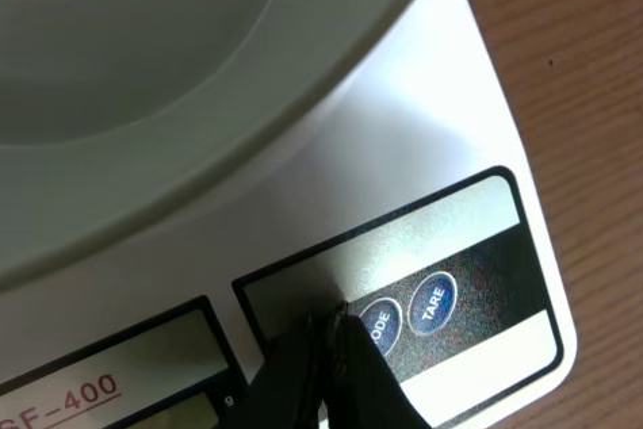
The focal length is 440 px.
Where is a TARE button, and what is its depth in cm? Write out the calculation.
Location: (435, 302)
Edges: (420, 335), (445, 272)
Size in the image = sqrt((445 - 420)^2 + (335 - 272)^2) = 68 px
Physical size ≈ 1.6 cm
Depth = focal length * physical size / size in the image = 440 * 1.6 / 68 = 10.4 cm
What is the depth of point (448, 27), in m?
0.099
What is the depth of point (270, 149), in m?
0.091
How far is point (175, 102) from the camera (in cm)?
9.6
